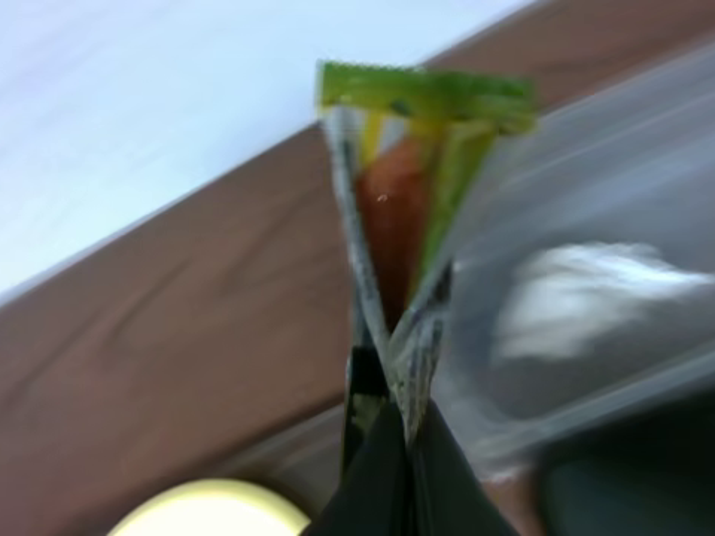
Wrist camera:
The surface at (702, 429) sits 24 cm from the camera.
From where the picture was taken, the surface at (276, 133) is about 42 cm away.
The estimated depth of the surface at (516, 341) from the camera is 27 cm.
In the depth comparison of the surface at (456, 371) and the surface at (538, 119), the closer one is the surface at (456, 371).
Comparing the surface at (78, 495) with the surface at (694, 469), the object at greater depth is the surface at (78, 495).
